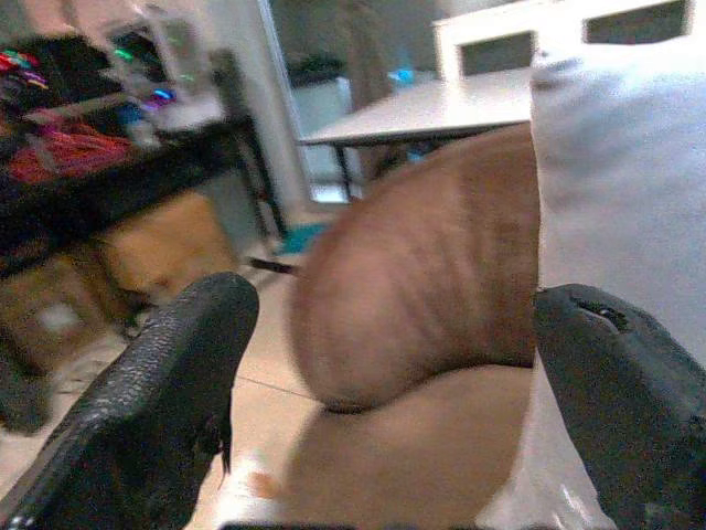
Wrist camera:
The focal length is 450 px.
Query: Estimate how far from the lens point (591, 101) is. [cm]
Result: about 20.0 cm
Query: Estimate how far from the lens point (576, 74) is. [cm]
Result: about 20.2 cm
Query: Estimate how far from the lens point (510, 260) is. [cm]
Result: about 70.0 cm
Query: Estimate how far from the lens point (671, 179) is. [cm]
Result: about 19.5 cm
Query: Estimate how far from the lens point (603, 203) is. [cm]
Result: about 21.2 cm
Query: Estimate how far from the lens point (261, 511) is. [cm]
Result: about 65.2 cm
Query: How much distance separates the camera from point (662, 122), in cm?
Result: about 19.4 cm
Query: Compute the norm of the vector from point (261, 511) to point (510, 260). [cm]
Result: about 52.8 cm
